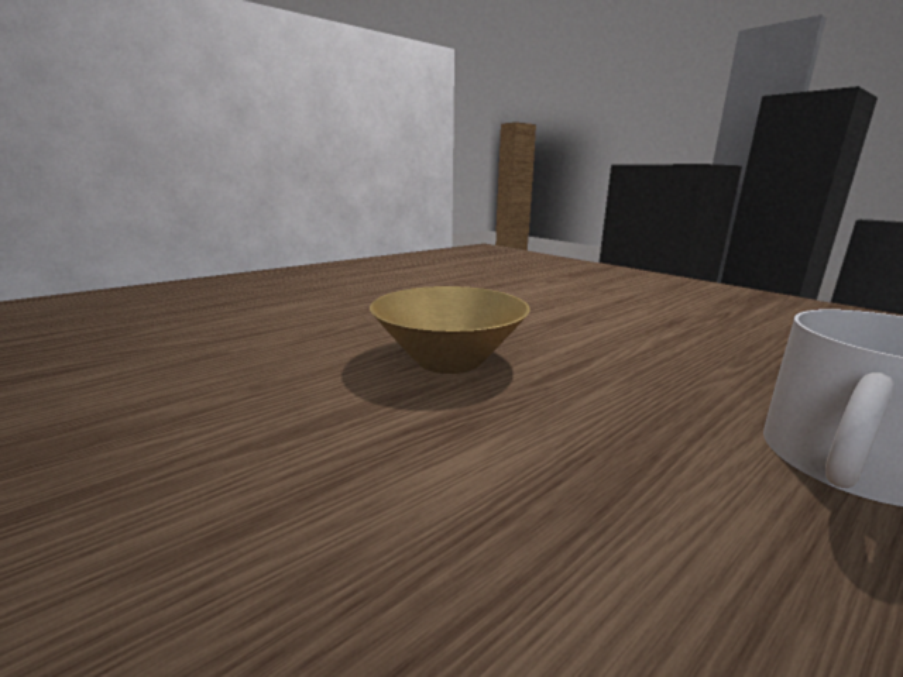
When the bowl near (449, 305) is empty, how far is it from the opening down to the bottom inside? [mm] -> 35 millimeters.
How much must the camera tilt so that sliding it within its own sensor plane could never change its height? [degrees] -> 70°.
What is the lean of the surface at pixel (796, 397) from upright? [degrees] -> 0°.
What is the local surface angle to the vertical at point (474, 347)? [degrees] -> 38°.
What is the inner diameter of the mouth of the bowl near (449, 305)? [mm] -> 104 millimeters.
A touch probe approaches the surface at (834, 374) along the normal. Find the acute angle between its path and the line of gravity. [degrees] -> 90°.
